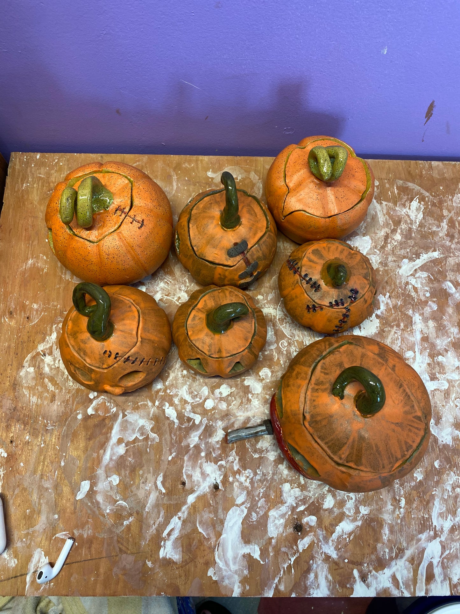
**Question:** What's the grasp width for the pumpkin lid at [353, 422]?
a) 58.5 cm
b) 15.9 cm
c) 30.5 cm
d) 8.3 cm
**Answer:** d)

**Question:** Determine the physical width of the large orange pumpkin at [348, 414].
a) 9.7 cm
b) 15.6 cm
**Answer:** a)

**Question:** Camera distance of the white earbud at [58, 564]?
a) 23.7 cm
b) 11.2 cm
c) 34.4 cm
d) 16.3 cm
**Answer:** c)

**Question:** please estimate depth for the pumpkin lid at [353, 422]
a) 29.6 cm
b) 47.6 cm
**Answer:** a)

